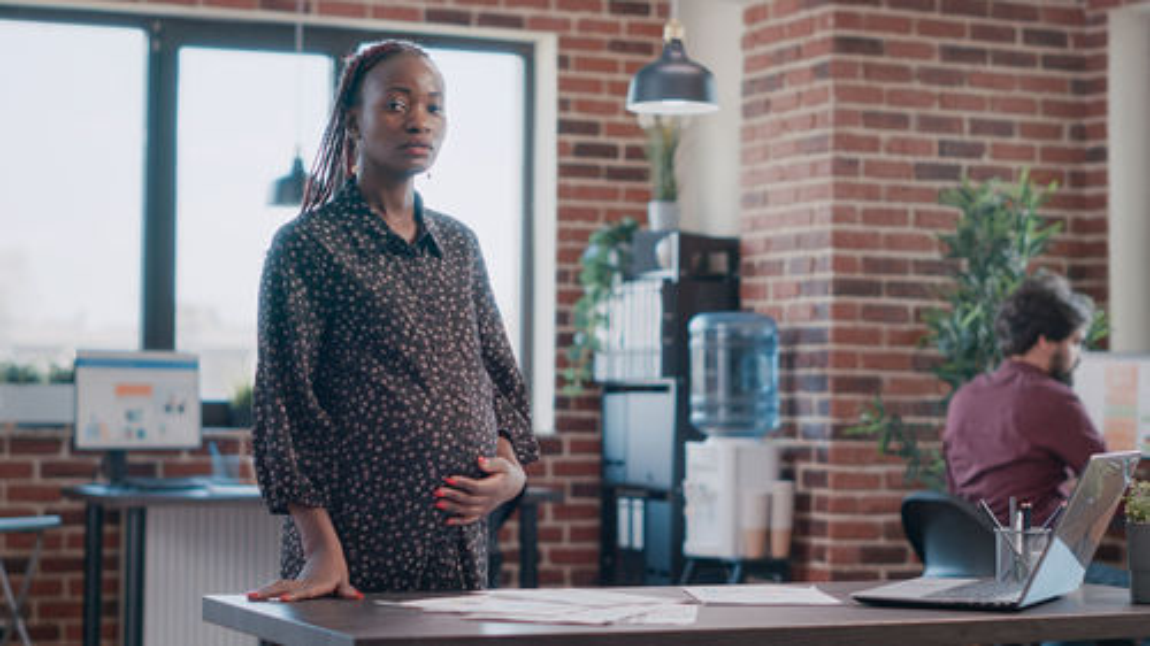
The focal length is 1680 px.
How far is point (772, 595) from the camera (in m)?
2.287
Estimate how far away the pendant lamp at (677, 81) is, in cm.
502.0
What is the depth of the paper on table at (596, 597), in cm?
219.5
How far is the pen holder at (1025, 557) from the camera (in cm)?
233.2
